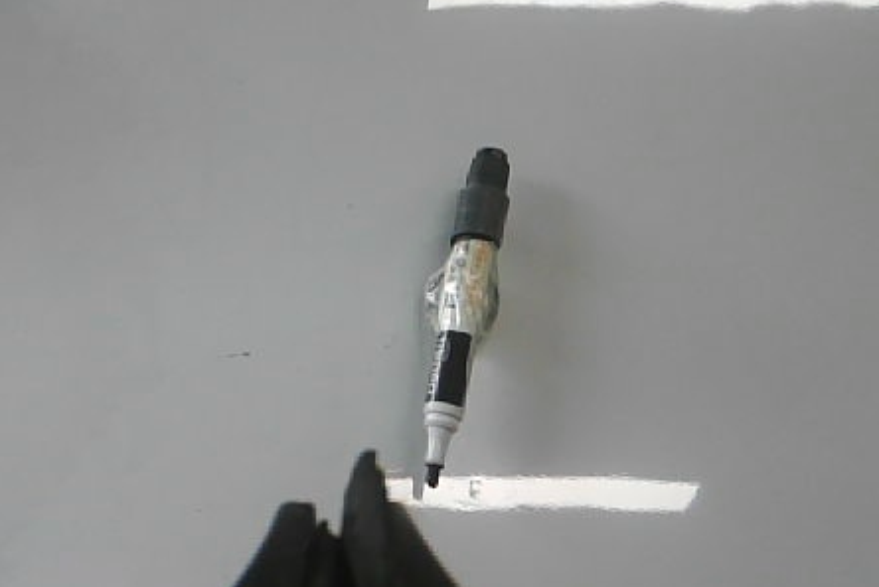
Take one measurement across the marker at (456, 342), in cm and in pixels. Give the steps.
True size ≈ 12.6 cm
Endpoints: (443, 466), (477, 152)
Size in pixels = √((477 - 443)² + (466 - 152)²) = 316 px
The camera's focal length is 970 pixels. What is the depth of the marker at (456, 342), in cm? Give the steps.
Depth = focal length · true size / size in pixels = 970 · 12.6 / 316 = 38.7 cm
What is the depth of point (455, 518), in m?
0.375
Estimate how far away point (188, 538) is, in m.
0.369
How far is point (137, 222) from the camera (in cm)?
39.6
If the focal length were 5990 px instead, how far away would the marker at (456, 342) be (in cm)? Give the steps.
Depth = focal length · true size / size in pixels = 5990 · 12.6 / 316 = 238.8 cm
